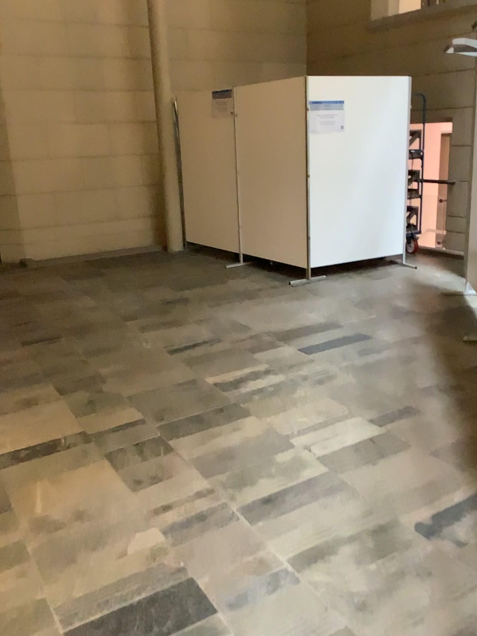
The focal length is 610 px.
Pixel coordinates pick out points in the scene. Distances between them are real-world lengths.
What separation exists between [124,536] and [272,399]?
4.41 ft

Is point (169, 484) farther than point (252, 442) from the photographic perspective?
No

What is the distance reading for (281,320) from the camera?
485 centimetres

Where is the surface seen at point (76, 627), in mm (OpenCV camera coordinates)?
(-508, 969, 1934)

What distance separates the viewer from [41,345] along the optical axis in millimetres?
4518

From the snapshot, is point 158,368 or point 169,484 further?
point 158,368

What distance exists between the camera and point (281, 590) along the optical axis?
6.69ft

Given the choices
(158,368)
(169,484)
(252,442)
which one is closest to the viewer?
(169,484)

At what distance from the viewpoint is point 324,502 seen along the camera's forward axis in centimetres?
249

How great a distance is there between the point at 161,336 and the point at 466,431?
240cm

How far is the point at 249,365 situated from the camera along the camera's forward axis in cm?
400

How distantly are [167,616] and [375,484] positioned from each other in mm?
1052

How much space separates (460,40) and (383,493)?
297 centimetres

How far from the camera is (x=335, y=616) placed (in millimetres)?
1923

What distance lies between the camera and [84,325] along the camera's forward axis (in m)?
4.94

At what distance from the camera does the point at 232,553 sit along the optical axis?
223cm

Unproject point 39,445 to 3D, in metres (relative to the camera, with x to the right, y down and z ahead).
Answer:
(-1.00, 0.64, 3.07)

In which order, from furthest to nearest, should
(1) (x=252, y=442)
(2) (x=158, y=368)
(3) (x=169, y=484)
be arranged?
(2) (x=158, y=368)
(1) (x=252, y=442)
(3) (x=169, y=484)

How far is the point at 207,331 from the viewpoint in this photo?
4691 mm

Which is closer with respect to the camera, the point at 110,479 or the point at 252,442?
the point at 110,479

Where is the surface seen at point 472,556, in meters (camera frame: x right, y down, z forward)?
(0.83, 0.85, 2.15)

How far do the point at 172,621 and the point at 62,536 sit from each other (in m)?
0.65

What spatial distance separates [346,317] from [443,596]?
3.00 meters
